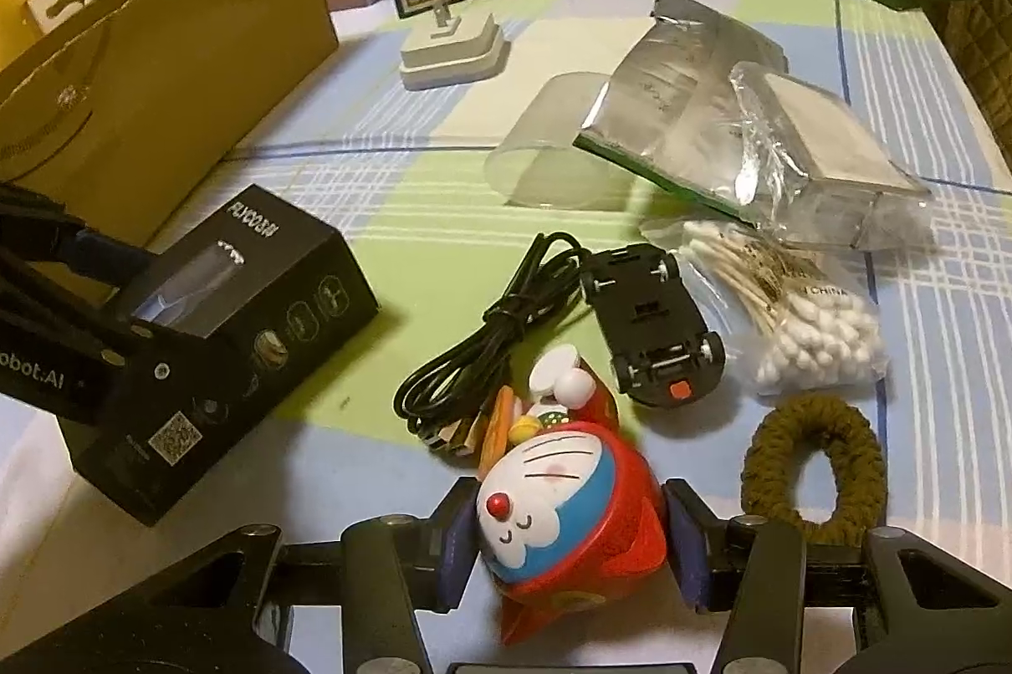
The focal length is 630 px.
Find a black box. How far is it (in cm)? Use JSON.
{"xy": [263, 280], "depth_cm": 19.4}
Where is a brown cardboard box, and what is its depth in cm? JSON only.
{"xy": [128, 102], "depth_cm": 27.3}
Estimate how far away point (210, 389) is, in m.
0.184
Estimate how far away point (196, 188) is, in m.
0.345
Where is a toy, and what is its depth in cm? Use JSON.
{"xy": [569, 510], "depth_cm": 11.5}
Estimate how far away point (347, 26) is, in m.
0.489
